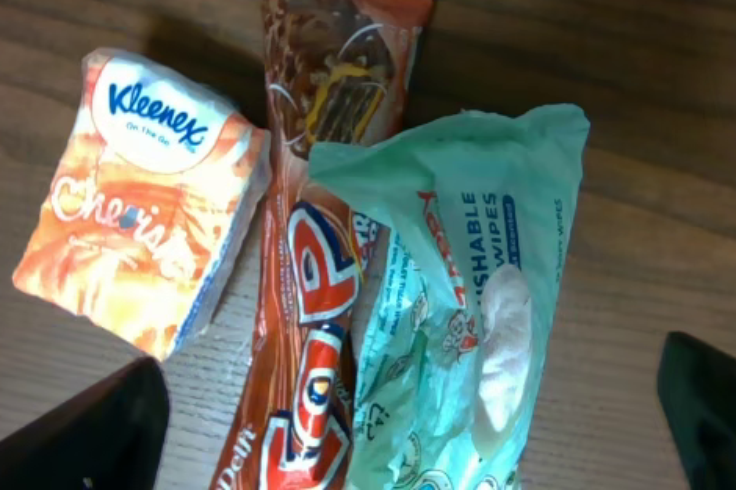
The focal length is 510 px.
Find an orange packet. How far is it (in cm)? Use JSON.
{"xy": [160, 179], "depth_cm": 13.3}
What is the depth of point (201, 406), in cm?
17.1
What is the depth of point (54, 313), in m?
0.170
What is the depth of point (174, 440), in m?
0.173
